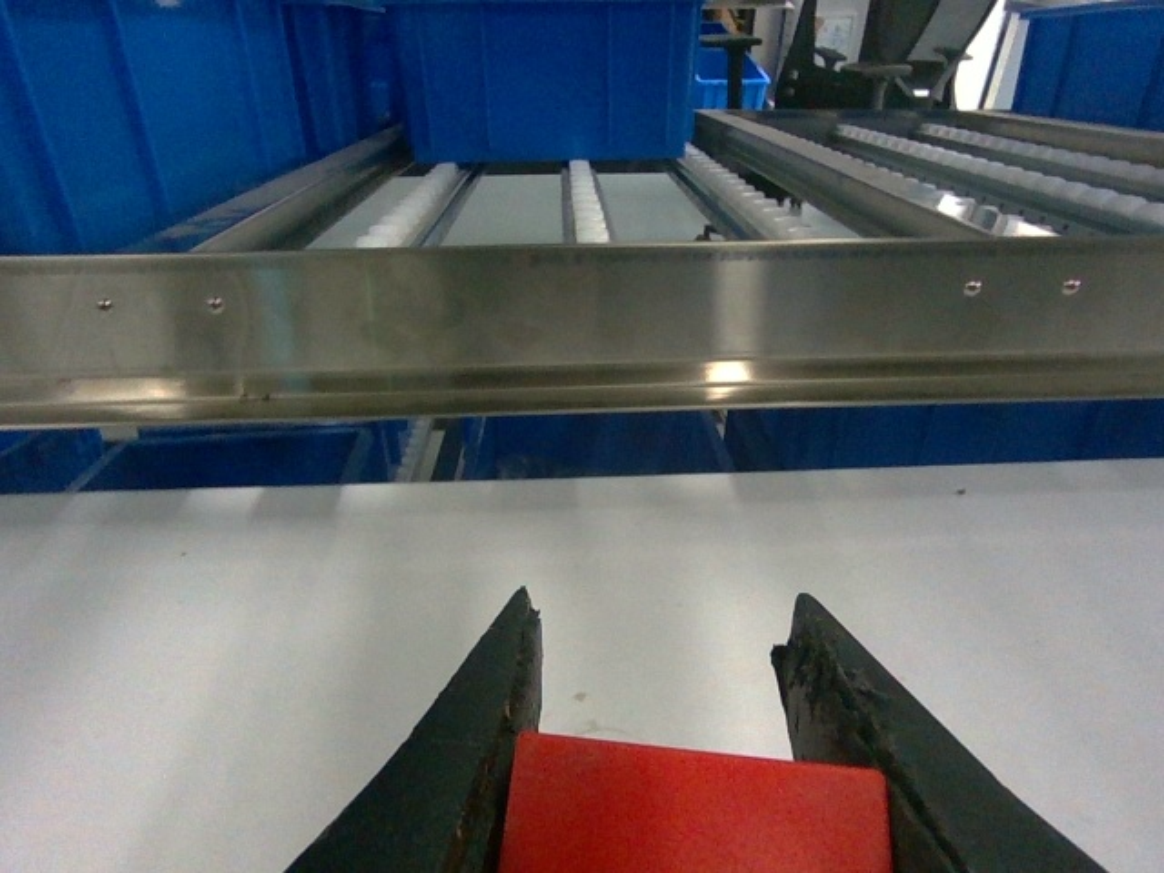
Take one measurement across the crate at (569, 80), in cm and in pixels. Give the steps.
True size ≈ 31.8 cm
Edge pixels: (404, 80), (692, 80)
Apparent size = 692 - 404 = 288 px
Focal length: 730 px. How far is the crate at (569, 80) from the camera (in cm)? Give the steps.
Distance from the camera = focal length · true size / apparent size = 730 · 31.8 / 288 = 80.6 cm
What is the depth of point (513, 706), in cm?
8.1
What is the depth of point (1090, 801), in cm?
33.5
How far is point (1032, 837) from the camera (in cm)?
6.3
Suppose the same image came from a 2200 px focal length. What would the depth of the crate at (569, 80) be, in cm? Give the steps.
Distance from the camera = focal length · true size / apparent size = 2200 · 31.8 / 288 = 242.9 cm
